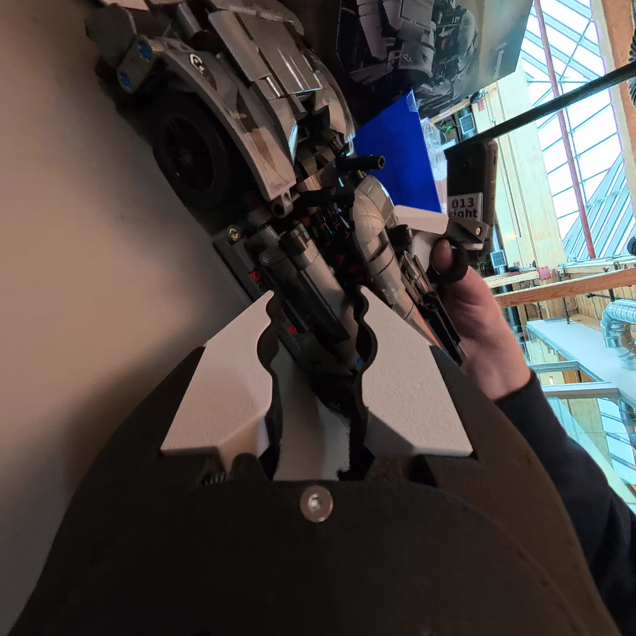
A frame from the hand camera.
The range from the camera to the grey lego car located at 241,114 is 4 inches.
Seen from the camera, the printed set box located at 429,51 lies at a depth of 15 inches.
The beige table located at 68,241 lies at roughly 3 inches from the camera.
